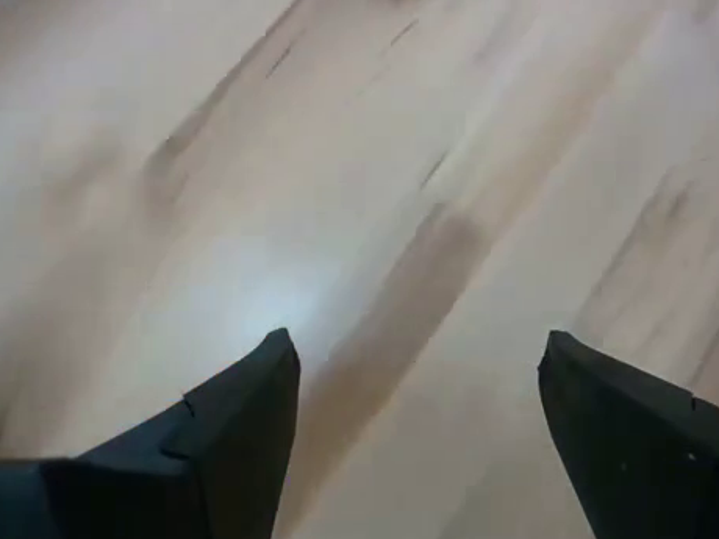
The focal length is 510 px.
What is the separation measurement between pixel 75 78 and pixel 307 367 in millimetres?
148

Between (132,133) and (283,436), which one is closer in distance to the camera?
(283,436)

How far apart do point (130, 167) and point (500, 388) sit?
0.555ft

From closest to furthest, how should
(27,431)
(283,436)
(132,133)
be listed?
1. (283,436)
2. (27,431)
3. (132,133)

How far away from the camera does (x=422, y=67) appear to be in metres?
0.22

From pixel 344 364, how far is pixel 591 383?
121 mm

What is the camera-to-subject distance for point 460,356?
19.8 centimetres

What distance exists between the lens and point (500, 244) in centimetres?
20.7

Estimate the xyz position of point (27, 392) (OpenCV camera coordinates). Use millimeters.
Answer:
(-120, 45, 183)

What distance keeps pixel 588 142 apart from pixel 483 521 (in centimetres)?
16.2

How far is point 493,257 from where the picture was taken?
20.6 cm

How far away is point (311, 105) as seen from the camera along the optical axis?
0.21m

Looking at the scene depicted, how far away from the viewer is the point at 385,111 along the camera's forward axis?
21.3 centimetres

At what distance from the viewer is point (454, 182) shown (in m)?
0.21

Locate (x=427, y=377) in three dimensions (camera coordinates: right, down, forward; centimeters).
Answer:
(2.6, 4.2, 19.5)

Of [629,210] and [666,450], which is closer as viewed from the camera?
[666,450]

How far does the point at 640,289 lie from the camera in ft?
0.69

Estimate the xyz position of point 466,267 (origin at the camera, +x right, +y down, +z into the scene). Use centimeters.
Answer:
(4.3, -0.1, 20.4)

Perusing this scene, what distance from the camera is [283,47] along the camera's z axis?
21.4cm

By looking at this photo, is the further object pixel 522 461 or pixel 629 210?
pixel 629 210

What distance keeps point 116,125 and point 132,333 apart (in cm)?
8.3

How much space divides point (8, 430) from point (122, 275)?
0.07 metres

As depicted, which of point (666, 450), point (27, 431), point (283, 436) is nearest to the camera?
point (666, 450)
